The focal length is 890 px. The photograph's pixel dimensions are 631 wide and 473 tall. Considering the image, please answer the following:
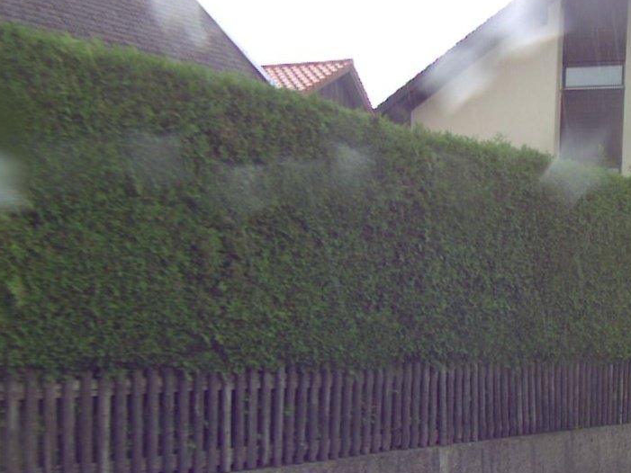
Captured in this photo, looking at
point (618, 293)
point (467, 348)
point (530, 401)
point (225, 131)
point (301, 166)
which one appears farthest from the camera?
point (618, 293)

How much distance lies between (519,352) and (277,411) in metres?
2.31

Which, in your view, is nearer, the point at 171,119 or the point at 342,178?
the point at 171,119

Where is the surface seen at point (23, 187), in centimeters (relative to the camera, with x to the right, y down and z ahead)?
(-130, -20, 418)

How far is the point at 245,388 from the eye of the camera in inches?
195

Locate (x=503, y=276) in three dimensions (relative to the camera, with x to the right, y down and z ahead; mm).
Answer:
(1380, 281, 6440)

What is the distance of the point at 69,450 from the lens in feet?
14.0

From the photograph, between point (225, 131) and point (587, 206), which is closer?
point (225, 131)

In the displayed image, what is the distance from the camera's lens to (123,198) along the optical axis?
451 centimetres

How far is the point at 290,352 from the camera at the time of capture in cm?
514

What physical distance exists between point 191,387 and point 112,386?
45cm

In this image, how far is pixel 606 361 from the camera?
294 inches

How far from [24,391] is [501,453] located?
3530mm

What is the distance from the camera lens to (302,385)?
5.23 m

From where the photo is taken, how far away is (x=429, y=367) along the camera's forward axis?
5.96m

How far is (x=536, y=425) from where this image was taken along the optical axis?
22.0 ft

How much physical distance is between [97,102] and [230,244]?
96 cm

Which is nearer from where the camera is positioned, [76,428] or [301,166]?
[76,428]

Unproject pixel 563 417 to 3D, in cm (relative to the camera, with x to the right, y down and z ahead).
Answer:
(201, 140, 698)

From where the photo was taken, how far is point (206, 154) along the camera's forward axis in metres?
4.86

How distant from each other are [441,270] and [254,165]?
1581 mm

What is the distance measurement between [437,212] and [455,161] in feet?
1.50

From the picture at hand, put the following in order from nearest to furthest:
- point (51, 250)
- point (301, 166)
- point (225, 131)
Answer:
point (51, 250) < point (225, 131) < point (301, 166)
